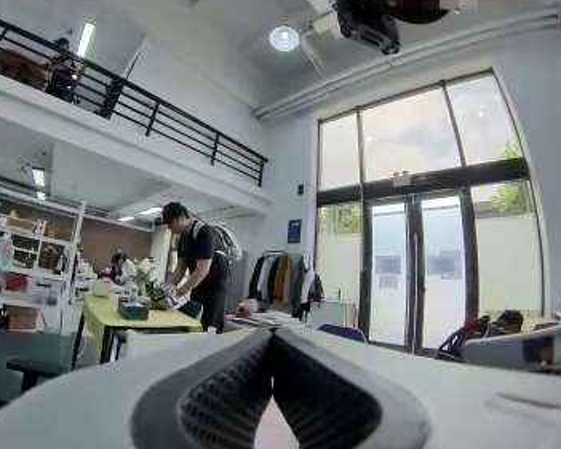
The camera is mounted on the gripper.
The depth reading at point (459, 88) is three hundred thirty centimetres.
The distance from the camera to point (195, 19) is three hundred eighty-one centimetres.
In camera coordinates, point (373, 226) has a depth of three hundred eighty-seven centimetres.
